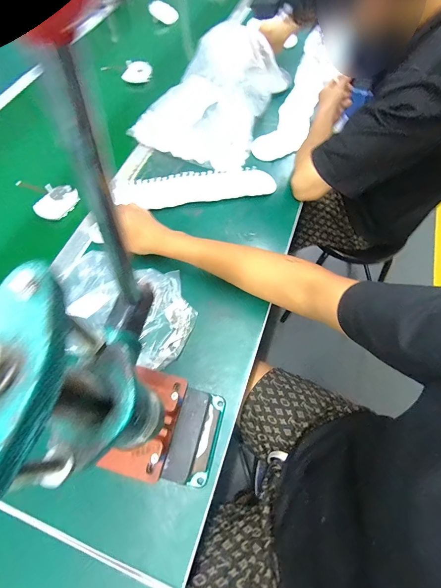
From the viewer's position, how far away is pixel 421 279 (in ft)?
4.237

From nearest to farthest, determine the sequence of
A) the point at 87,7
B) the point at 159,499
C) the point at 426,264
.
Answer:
the point at 159,499 → the point at 87,7 → the point at 426,264

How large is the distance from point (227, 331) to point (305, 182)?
0.310 metres

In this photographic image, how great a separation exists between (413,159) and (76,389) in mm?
633

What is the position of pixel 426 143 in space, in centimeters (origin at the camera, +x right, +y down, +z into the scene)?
(34.4, -25.2, 48.3)

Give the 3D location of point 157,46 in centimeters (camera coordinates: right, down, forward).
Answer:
(-24.9, -97.6, 113.8)

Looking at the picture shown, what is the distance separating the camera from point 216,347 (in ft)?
1.464

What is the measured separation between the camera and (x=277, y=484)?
49.4 centimetres

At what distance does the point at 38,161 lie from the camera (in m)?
0.709

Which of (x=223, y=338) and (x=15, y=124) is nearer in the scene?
(x=223, y=338)

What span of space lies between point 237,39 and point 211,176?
13.31 inches

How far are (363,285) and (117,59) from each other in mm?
1289

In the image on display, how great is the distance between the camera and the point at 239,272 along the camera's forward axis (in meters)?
0.422

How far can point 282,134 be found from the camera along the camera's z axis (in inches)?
25.58

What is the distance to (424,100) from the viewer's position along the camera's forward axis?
0.418 m

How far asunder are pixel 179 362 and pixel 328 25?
1.892 feet

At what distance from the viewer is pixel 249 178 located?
0.587 m

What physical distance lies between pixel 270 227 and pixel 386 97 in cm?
25.5

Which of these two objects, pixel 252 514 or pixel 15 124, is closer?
pixel 252 514

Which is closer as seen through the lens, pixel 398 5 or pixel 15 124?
pixel 398 5

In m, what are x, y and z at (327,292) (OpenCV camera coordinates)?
(0.133, -0.002, 0.357)

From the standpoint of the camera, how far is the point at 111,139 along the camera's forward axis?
2.552ft

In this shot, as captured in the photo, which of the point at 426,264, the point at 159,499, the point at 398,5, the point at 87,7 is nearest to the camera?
the point at 159,499
